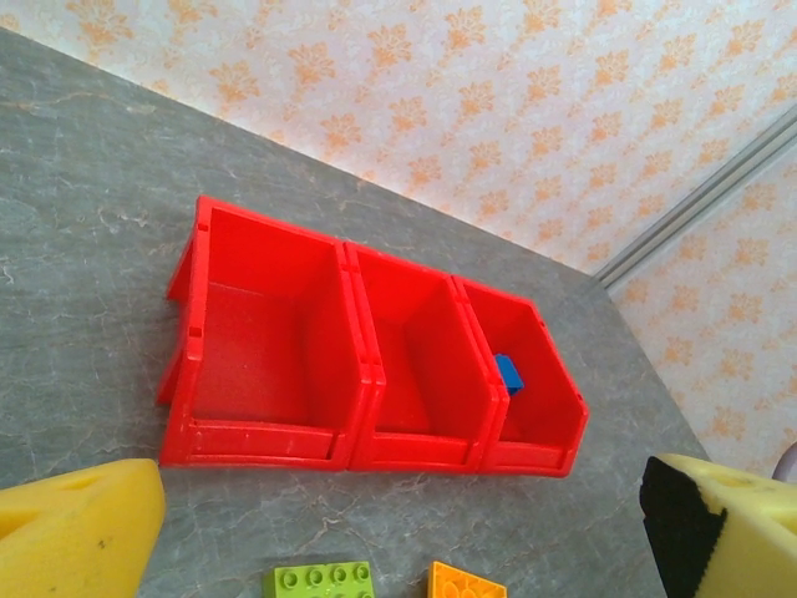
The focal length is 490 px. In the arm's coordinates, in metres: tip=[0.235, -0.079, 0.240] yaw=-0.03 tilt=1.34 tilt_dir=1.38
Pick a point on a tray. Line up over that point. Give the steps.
Tray: pixel (255, 442)
Where the gripper would land: below the picture
Offset right in the picture ≈ 0.024 m
Offset up in the picture ≈ 0.116 m
Picture right, in the arm's axes = (cos(yaw), sin(yaw)) = (cos(-0.03), sin(-0.03)) = (1.000, -0.030)
Picture up, in the arm's axes = (-sin(yaw), cos(yaw)) = (0.030, 1.000)
Move = offset right × picture right + offset up × picture up = 0.024 × (1.000, -0.030) + 0.116 × (0.030, 1.000) = (0.027, 0.115) m
Target = tip + move = (0.235, -0.079) + (0.027, 0.115) = (0.262, 0.036) m
Length of the move = √(0.027² + 0.115²) = 0.118 m
Lined up to begin with (within 0.02 m)? 0.118 ≥ 0.02, so no
